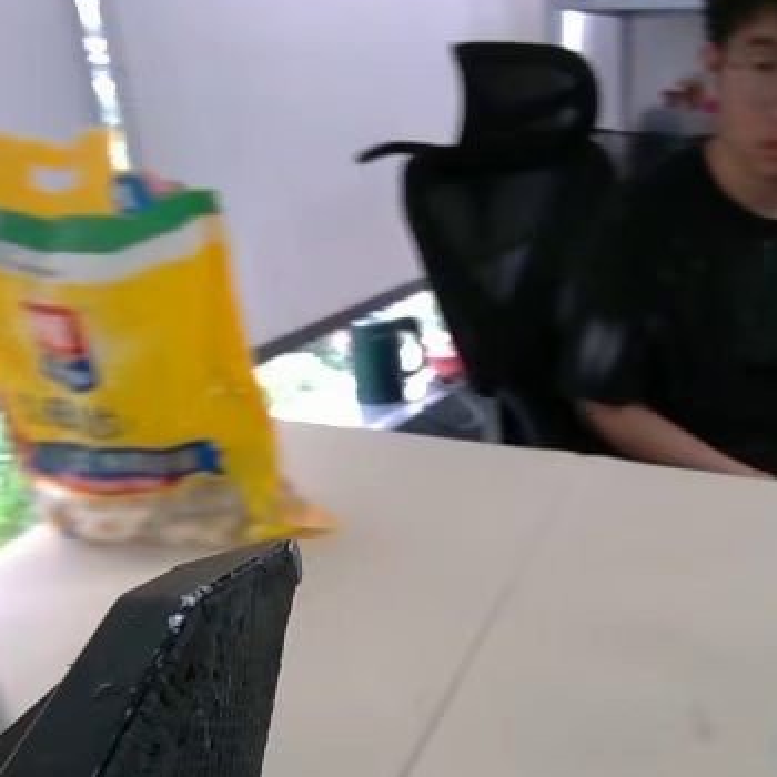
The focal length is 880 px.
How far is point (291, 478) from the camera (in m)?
0.751
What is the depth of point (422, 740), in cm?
47.1
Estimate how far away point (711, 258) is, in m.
1.020
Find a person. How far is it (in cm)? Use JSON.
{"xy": [771, 280], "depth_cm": 102.1}
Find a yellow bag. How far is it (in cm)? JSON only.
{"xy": [116, 340], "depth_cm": 54.9}
